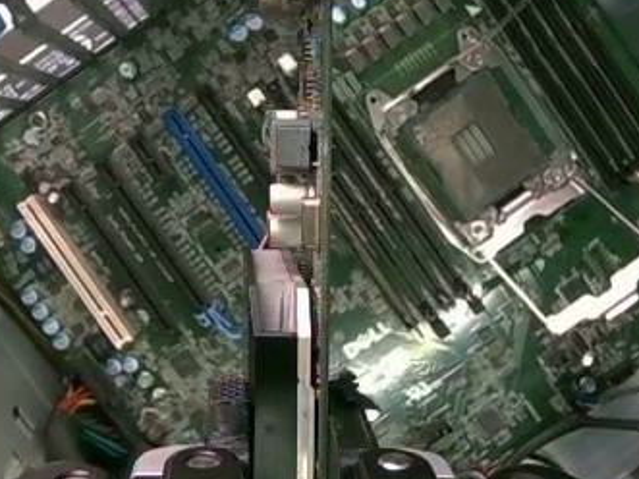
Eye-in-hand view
Depth reading at the point at column 128, row 284? Answer: roughly 377mm
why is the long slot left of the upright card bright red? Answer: it's blue, not red
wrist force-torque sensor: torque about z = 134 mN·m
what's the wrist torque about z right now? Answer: 134 mN·m
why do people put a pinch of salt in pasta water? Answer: it seasons the pasta while it cooks.
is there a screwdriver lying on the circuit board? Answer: no, i don't see a screwdriver on it.
Tell me the distance from the viewpoint to the motherboard seen at column 483, row 161. Answer: roughly 387mm
camera to the point at column 566, row 450 distance pls Answer: roughly 423mm
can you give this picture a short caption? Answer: looking down into an open computer
